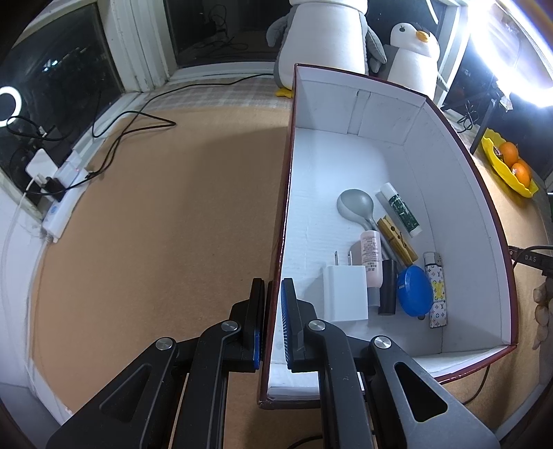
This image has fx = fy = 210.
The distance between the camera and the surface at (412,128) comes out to 24 cm.
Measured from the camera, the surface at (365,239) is 19 cm away.
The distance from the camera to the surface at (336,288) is 16 cm.
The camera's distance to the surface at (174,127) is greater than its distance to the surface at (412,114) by 8 cm.
